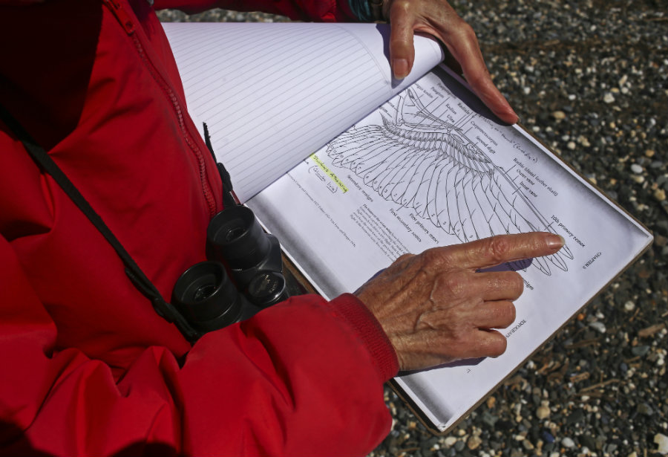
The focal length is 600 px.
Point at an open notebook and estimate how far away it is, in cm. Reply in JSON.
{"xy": [395, 176], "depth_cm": 52.7}
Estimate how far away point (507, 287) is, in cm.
46.1
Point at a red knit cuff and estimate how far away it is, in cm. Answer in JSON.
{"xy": [368, 333], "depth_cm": 41.9}
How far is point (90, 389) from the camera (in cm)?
37.0
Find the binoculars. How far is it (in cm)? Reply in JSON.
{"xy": [231, 273], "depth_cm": 49.2}
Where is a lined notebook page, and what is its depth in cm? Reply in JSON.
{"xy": [283, 88], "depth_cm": 53.0}
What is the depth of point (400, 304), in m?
0.46
